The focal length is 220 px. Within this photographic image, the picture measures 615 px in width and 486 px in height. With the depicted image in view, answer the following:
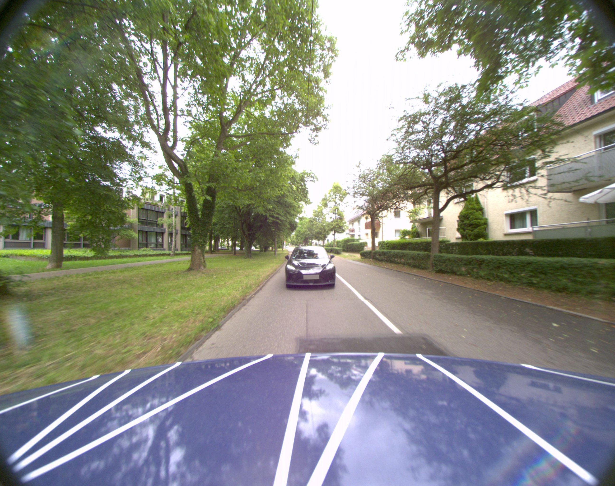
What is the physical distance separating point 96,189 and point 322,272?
8.91m

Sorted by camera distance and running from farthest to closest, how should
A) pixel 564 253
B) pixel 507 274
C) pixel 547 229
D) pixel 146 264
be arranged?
pixel 146 264, pixel 547 229, pixel 564 253, pixel 507 274

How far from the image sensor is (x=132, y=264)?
18.1m

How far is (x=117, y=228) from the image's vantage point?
9.76 metres

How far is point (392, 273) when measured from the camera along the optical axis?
40.1 feet

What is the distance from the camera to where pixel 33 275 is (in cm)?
1145

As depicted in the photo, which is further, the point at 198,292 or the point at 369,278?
the point at 369,278

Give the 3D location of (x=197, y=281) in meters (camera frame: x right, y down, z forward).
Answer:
(-4.92, 1.57, 9.53)

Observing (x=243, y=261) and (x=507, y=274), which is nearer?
(x=507, y=274)

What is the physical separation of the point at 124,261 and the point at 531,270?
89.8 feet

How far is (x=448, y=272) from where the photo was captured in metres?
9.46

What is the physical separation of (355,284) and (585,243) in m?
8.44

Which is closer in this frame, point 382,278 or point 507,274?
point 507,274

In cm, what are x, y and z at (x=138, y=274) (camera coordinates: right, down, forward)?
(-938, 162, 1192)

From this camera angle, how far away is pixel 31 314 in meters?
5.28

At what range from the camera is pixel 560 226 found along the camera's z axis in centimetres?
1105

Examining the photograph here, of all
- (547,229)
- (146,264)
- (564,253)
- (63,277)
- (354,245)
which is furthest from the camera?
(354,245)

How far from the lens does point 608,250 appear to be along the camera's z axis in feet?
24.0

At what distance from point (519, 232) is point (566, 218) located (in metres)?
2.46

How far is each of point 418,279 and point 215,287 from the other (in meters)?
8.80

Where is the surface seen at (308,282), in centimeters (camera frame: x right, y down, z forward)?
(-1, 124, 716)

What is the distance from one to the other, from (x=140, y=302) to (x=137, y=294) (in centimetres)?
151

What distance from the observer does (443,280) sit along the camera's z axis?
366 inches
